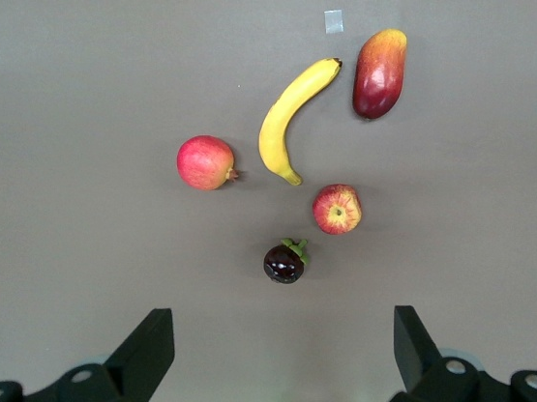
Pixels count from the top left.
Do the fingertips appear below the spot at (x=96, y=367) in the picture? No.
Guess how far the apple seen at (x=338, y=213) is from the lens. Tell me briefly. Depth: 51.8 cm.
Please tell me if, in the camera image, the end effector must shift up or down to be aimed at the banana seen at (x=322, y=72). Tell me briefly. The gripper should go up.
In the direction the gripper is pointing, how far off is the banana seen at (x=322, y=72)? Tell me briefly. Roughly 35.7 cm.
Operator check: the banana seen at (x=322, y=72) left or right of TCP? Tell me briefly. For the banana seen at (x=322, y=72), it's right.
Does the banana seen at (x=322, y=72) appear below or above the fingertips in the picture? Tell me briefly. In the picture, the banana seen at (x=322, y=72) is above the fingertips.
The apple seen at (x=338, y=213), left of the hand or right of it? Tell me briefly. Easy: right.
